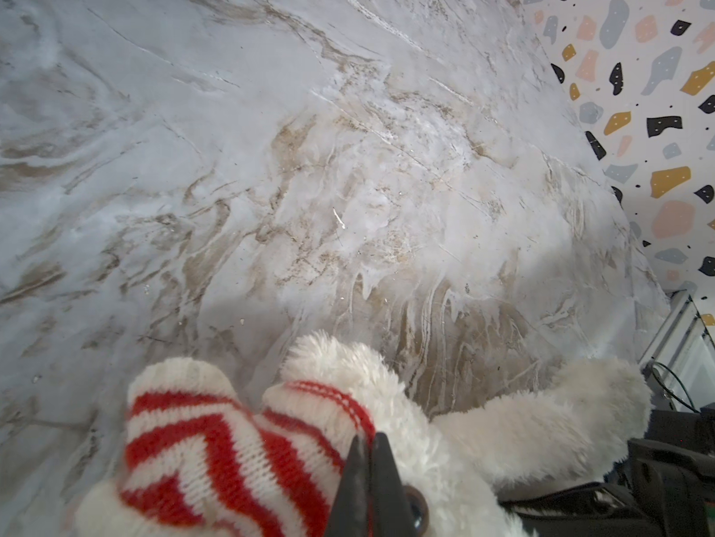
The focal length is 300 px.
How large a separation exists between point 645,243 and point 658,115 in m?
0.201

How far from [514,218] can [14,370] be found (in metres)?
0.432

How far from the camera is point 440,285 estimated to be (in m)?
0.288

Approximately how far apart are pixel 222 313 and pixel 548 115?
518 millimetres

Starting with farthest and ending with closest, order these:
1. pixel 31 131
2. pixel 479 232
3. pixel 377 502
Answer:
pixel 479 232 > pixel 31 131 > pixel 377 502

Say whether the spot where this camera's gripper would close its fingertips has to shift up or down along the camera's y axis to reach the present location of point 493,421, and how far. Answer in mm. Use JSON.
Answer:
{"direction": "down", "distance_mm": 31}

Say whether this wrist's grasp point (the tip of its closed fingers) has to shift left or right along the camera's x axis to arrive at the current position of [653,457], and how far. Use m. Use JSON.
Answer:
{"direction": "right", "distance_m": 0.144}

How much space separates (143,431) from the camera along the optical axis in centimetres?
12.1

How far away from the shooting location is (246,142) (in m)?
0.245

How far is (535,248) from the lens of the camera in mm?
363

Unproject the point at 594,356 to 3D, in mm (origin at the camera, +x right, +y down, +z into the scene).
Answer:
(293, 102, 357)

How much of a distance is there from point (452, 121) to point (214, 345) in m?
0.334

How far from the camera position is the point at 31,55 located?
0.667ft

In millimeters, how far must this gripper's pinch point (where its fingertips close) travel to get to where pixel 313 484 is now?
37

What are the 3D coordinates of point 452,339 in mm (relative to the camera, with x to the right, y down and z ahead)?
(89, 63, 277)

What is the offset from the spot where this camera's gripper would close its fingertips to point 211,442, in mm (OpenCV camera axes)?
(-58, 7, 23)

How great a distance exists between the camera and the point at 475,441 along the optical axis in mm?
171

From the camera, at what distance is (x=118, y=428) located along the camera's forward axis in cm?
16.9

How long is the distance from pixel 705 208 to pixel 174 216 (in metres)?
0.729

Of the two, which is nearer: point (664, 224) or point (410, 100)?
point (410, 100)

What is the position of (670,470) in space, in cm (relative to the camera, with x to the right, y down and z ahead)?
(13.8, 8.2, 12.3)

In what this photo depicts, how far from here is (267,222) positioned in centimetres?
23.5

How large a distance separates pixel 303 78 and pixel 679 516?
358 millimetres

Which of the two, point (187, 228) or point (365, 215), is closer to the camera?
point (187, 228)

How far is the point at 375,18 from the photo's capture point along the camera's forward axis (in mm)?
348

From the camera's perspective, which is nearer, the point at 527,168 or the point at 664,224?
the point at 527,168

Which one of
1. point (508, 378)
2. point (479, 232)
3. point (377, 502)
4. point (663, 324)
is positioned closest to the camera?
point (377, 502)
